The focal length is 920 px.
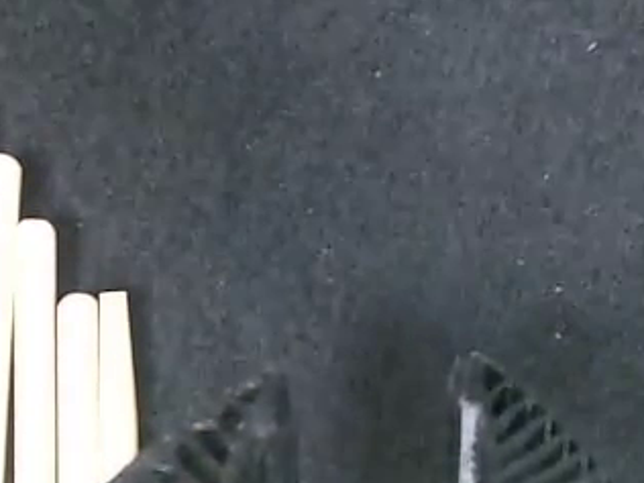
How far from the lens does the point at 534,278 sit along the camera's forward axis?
146 mm

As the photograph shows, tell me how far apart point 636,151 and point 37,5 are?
0.10 meters

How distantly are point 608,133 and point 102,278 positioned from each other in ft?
0.27

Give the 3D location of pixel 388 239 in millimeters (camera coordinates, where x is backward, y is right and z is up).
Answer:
(-146, 11, 0)

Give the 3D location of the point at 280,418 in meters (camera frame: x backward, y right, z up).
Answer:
(-0.122, -0.006, -0.024)

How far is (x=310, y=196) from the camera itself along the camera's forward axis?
0.481ft

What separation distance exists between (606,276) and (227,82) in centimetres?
6.8

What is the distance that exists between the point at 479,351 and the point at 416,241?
0.067ft

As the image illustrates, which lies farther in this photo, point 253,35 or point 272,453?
point 253,35

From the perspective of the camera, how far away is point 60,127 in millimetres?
147

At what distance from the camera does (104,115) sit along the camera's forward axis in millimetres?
147

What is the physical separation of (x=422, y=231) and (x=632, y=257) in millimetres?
34

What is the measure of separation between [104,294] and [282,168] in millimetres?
34

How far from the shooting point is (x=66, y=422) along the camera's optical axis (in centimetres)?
14.2

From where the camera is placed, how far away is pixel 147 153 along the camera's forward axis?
0.481ft

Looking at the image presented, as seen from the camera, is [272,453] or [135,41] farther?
[135,41]

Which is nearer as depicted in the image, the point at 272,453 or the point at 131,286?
the point at 272,453

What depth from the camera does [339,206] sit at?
0.481 feet

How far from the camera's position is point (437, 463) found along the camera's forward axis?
0.475ft

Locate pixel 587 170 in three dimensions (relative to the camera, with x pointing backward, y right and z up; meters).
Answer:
(-0.147, 0.043, 0.011)

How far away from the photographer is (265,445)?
0.12 meters
